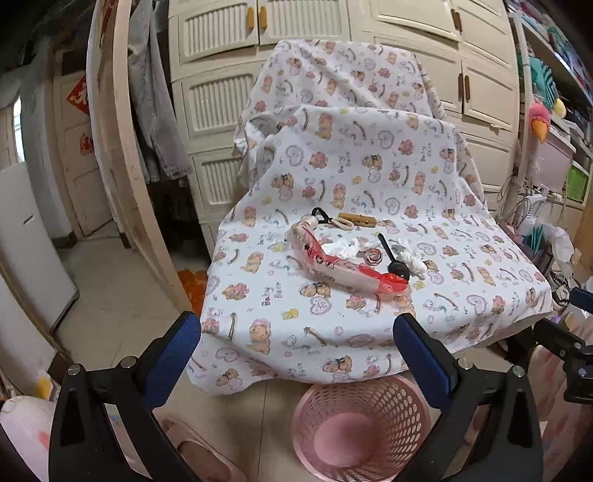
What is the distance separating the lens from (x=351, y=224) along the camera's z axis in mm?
386

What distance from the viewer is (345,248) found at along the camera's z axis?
0.313 metres

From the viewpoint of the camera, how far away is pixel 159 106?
0.455 meters

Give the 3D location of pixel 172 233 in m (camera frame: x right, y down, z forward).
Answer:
(-0.711, -0.081, 1.187)

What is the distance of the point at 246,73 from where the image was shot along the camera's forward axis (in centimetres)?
47.3

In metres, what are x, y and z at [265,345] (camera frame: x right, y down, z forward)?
(-0.032, 0.105, 0.227)

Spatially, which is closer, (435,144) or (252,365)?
(252,365)

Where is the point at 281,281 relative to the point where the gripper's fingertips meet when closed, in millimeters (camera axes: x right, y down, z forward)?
(-17, 8, 156)

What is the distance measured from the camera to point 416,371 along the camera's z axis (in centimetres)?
7.5

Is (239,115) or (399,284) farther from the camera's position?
(239,115)

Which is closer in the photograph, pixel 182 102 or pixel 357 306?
pixel 357 306

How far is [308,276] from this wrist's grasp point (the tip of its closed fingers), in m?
0.161

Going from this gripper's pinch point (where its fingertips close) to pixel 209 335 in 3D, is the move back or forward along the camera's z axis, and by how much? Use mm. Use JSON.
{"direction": "forward", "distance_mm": 99}

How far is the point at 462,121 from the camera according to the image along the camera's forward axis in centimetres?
55.8

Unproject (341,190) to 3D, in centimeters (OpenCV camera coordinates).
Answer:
(8.5, -10.5, 40.1)

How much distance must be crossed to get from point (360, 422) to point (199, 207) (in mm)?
804

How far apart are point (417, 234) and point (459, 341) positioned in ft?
0.642

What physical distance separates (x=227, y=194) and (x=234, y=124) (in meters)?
0.226

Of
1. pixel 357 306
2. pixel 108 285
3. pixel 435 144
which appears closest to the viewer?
pixel 357 306

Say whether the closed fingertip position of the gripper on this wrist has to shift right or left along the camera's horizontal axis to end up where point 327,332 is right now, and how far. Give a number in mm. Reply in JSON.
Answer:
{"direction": "right", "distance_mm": 34}

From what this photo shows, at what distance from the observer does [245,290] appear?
275 millimetres

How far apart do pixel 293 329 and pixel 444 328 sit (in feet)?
0.589

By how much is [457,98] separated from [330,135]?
629mm

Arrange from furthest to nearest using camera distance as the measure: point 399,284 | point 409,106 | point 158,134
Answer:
point 158,134
point 409,106
point 399,284

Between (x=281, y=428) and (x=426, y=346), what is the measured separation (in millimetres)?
559

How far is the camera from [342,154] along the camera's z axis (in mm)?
368

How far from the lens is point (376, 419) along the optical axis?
41.6cm
